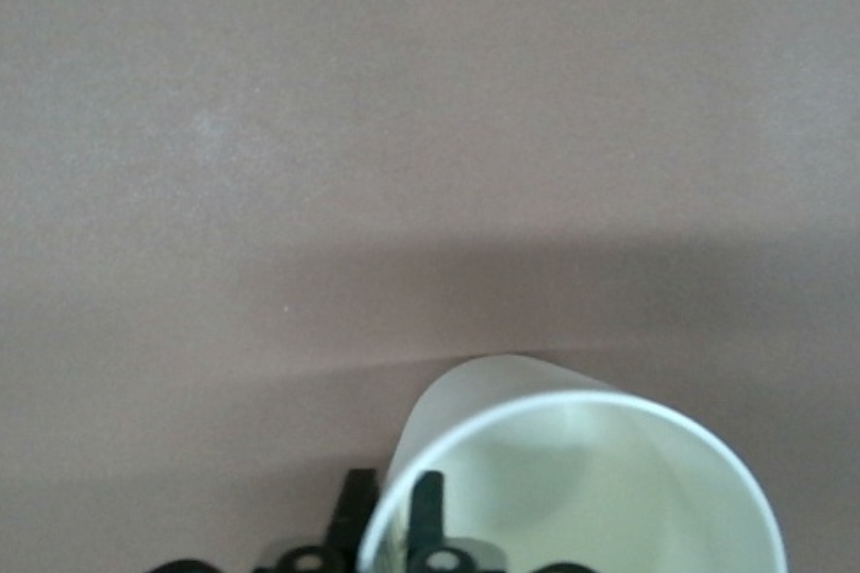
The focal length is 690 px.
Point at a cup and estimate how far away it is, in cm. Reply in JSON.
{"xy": [565, 467], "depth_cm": 19.6}
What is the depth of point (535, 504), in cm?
19.7
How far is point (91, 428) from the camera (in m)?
0.194
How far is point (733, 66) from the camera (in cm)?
19.4
